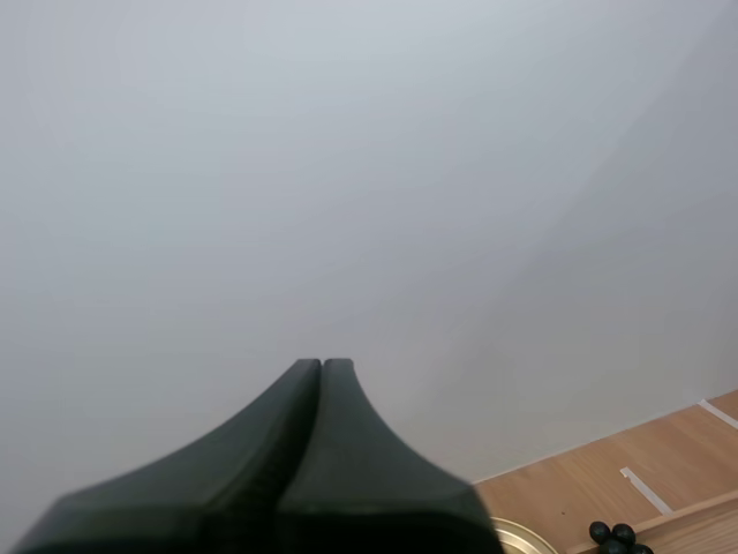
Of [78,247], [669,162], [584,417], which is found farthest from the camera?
[584,417]

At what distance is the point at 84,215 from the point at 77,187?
27 mm

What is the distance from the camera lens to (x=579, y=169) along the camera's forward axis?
1.673 ft

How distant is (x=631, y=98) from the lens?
0.499 meters

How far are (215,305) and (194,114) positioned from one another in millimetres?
194

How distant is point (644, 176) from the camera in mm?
525

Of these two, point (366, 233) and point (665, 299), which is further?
point (665, 299)

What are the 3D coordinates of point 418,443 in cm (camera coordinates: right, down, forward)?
(5.2, 21.4, 57.1)

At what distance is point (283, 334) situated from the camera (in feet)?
1.653

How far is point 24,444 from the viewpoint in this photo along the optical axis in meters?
0.490

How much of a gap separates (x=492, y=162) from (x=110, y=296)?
0.431 metres

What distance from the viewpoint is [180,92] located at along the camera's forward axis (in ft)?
1.388

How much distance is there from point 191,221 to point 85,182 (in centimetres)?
10.3

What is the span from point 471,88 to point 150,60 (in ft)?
1.028

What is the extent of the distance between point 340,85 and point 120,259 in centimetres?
28.3

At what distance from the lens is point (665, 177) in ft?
1.739

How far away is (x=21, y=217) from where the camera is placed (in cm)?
42.9

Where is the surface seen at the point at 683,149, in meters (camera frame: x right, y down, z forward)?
(0.362, -0.149, 0.525)

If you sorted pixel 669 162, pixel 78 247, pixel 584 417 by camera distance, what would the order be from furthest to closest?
pixel 584 417, pixel 669 162, pixel 78 247

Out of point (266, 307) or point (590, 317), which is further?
point (590, 317)

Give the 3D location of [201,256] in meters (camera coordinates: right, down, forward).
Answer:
(-0.183, -0.020, 0.466)

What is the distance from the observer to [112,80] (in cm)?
41.1

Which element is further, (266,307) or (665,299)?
(665,299)
